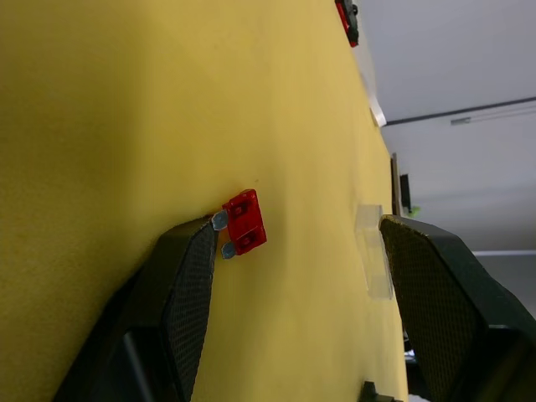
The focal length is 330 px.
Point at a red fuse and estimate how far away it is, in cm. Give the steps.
Location: (245, 221)
Endpoints: (231, 198), (248, 251)
Size in pixels = √((248 - 231)² + (251 - 198)²) = 56 px
Physical size ≈ 1.9 cm
Distance from the camera = focal length × physical size / size in pixels = 330 × 1.9 / 56 = 11.2 cm
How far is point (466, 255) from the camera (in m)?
0.067
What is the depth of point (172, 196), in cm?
8.9
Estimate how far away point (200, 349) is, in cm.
7.9
